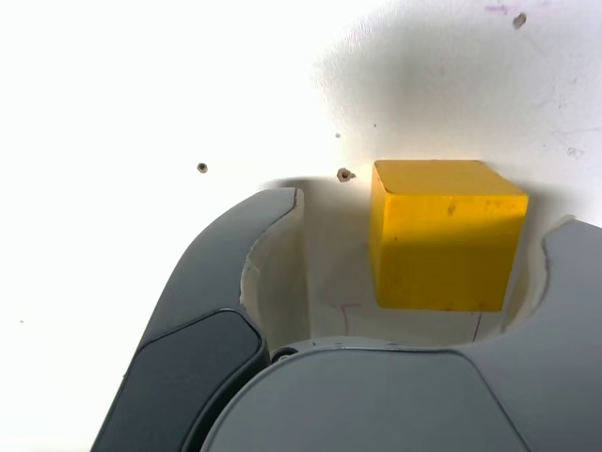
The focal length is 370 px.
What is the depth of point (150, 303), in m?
0.182
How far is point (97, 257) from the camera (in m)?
0.174
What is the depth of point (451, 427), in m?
0.050
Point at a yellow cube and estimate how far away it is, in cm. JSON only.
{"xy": [447, 235], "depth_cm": 11.2}
